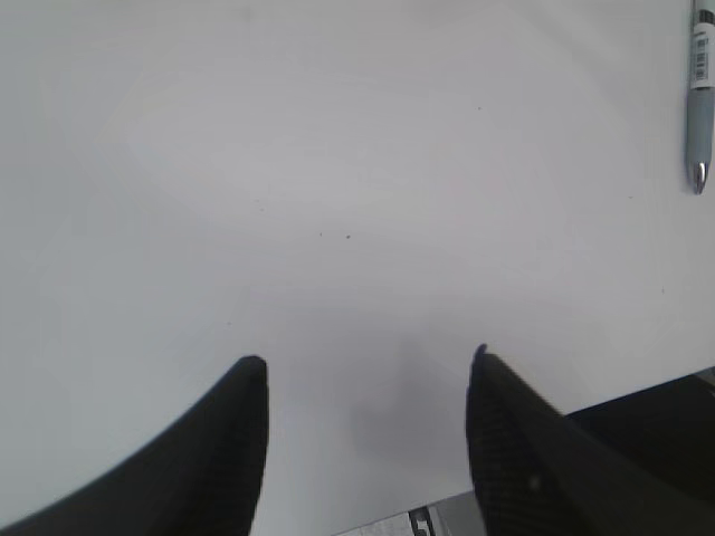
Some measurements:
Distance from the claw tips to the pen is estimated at 273 mm.
